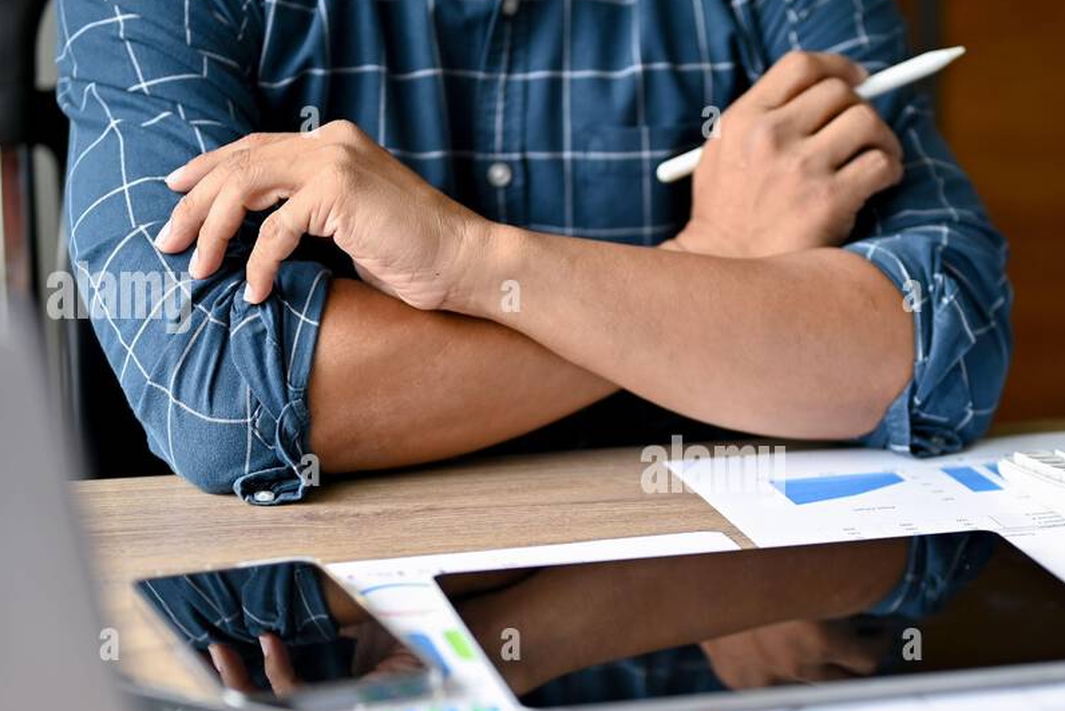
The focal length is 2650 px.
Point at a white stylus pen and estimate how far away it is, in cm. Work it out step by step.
Position in the image: (862, 91)
Opposite edges: (653, 172), (966, 50)
Apparent size = √((966 - 653)² + (172 - 50)²) = 336 px
Physical size ≈ 15.4 cm
Distance = focal length × physical size / apparent size = 2650 × 15.4 / 336 = 121.5 cm
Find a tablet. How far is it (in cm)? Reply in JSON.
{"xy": [784, 625], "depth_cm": 89.0}
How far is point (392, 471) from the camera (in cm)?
113.6
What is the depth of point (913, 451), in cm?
115.3
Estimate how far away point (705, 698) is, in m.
0.83
